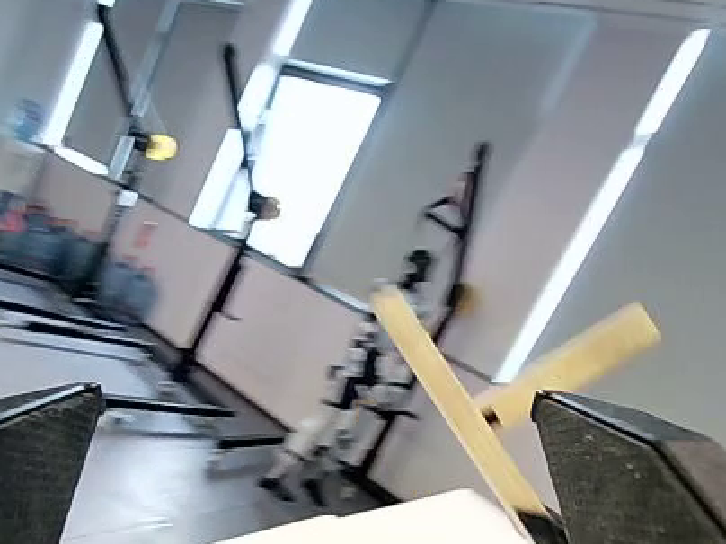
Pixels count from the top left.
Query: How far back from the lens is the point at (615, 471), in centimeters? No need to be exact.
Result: Roughly 7 cm
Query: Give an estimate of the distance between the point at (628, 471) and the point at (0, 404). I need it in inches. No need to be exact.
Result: Roughly 3 in
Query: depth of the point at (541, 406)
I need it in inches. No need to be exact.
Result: Roughly 4 in
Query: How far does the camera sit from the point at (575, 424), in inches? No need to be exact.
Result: Roughly 3 in
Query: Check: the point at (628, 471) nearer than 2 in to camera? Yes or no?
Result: No
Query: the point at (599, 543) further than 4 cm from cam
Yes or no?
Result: Yes
